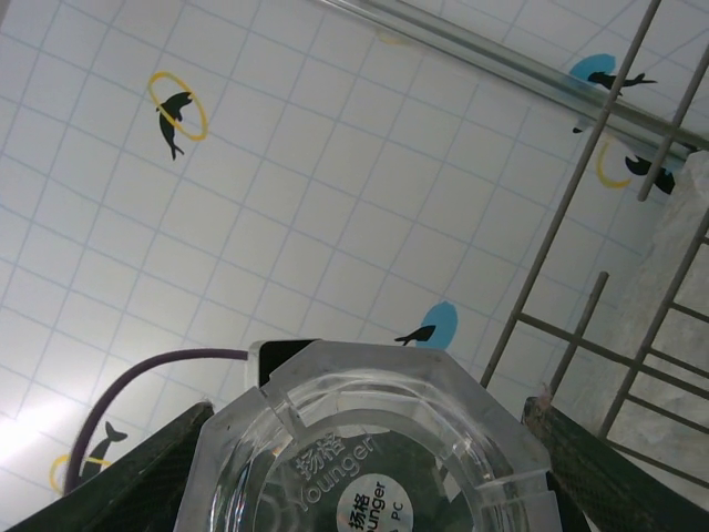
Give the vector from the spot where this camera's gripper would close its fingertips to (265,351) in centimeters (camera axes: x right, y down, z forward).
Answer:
(-5.5, 1.4, 15.1)

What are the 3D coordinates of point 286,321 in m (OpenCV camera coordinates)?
(-0.105, 0.080, 0.630)

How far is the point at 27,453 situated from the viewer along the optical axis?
0.645 meters

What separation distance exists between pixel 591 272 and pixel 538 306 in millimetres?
89

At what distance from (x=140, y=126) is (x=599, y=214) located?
67.1cm

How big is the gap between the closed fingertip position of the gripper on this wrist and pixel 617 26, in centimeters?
53.9

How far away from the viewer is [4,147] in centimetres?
62.2

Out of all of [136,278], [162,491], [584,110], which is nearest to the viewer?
[162,491]

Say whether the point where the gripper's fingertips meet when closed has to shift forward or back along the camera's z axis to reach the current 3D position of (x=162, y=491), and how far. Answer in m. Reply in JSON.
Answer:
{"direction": "back", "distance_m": 0.025}

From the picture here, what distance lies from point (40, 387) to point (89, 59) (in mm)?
486

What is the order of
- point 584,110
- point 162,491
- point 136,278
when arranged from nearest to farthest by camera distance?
point 162,491
point 584,110
point 136,278

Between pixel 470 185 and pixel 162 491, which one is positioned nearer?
pixel 162 491

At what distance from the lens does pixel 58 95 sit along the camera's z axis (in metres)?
0.617

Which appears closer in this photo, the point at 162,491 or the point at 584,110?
the point at 162,491

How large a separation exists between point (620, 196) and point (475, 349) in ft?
0.987

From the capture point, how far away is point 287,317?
630mm

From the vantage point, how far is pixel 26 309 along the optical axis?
63.4 cm

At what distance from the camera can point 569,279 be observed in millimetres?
618

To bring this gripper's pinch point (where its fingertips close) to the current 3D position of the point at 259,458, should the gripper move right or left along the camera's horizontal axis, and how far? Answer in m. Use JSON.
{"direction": "left", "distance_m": 0.022}

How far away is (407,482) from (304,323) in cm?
54.8

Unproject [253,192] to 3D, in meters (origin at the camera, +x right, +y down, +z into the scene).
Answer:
(-0.152, -0.107, 0.622)

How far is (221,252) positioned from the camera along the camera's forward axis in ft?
2.057

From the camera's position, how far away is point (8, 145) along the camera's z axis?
622 mm

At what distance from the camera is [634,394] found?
464mm

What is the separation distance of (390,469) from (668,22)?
532 mm

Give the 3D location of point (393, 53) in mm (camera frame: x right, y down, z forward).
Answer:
(50, -301, 609)
